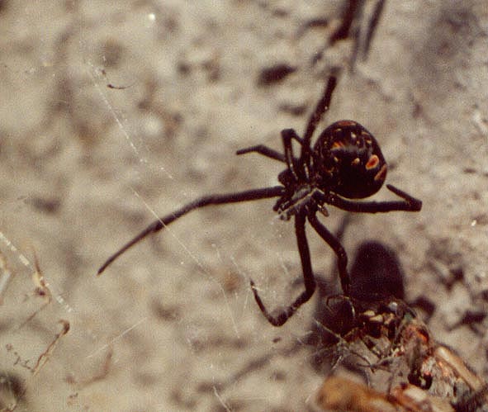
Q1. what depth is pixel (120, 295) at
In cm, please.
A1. 8.8

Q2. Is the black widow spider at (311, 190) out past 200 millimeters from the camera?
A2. No

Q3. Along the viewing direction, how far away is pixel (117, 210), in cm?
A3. 8.7

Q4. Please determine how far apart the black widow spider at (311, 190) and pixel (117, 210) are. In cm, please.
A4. 2.0

